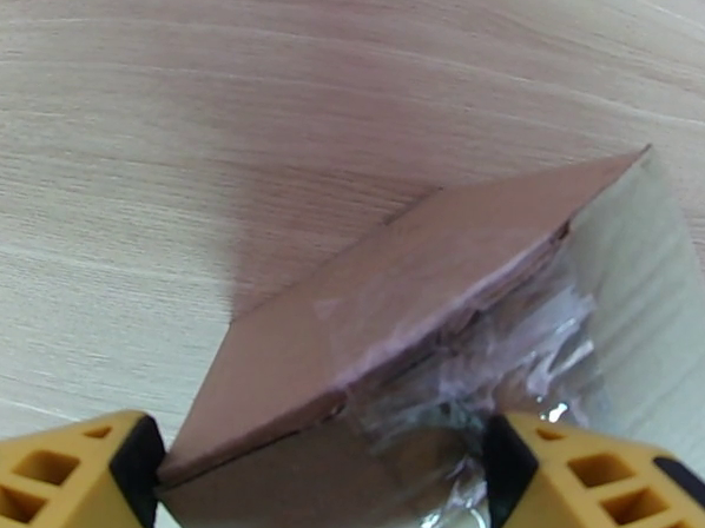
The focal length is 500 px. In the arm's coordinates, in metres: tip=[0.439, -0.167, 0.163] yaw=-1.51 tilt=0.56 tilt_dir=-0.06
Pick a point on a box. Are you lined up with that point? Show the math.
Box: at (283, 454)
Going straight down, the gripper lands at: (329, 437)
Offset right in the image: about -0.009 m
Offset up in the image: about 0.003 m
Image right, in the arm's axes = (cos(yaw), sin(yaw)) = (cos(-1.51), sin(-1.51)) = (0.061, -0.998)
Image up, in the arm's axes = (-sin(yaw), cos(yaw)) = (0.998, 0.061)
Move = offset right * image right + offset up * image up = -0.009 * (0.061, -0.998) + 0.003 * (0.998, 0.061) = (0.002, 0.009) m
New position = tip + move = (0.439, -0.167) + (0.002, 0.009) = (0.441, -0.158) m
Length of the move = sqrt(0.002^2 + 0.009^2) = 0.009 m
Lined up (within 0.02 m)? 0.009 < 0.02, so yes
